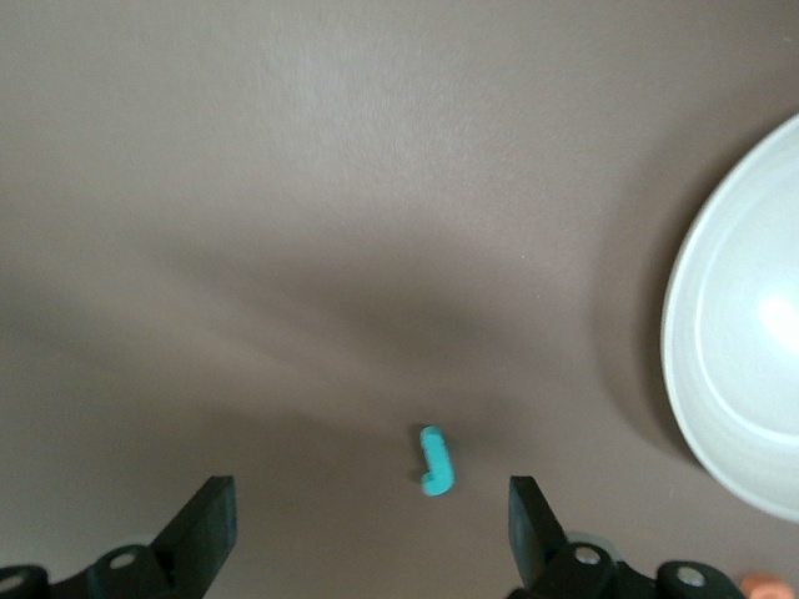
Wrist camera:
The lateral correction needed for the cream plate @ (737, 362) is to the right.
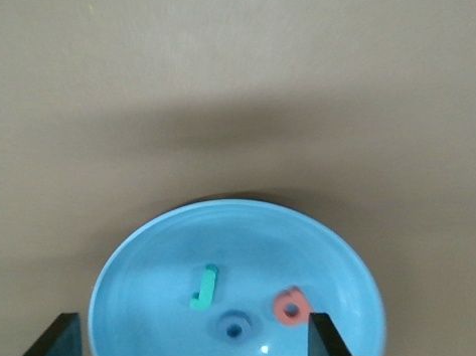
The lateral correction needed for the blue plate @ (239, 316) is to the right.
